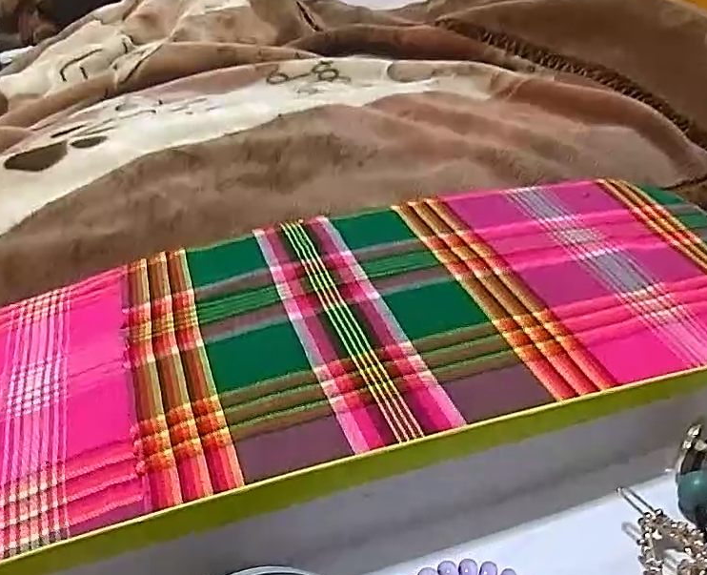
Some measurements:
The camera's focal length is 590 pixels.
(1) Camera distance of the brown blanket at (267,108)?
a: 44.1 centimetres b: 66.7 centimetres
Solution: b
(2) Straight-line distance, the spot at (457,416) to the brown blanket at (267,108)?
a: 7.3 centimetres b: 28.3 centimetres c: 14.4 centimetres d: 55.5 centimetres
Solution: d
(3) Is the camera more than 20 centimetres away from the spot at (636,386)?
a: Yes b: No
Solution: b
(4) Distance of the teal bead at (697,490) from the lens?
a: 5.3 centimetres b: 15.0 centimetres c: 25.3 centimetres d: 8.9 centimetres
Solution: b
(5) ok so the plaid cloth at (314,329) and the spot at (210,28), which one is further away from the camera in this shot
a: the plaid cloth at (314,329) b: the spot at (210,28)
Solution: b
